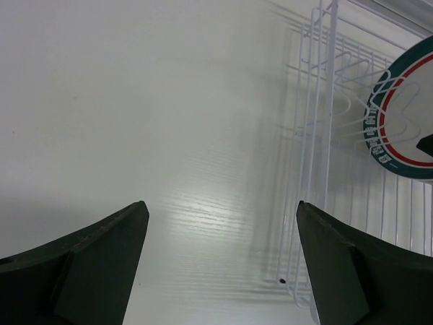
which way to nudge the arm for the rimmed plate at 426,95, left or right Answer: Right.
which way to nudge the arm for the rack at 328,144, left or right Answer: Right.
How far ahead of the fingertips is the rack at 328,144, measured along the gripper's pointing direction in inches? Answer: About 8.5 inches.
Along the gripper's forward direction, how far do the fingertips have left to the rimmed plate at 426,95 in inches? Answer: About 8.5 inches.
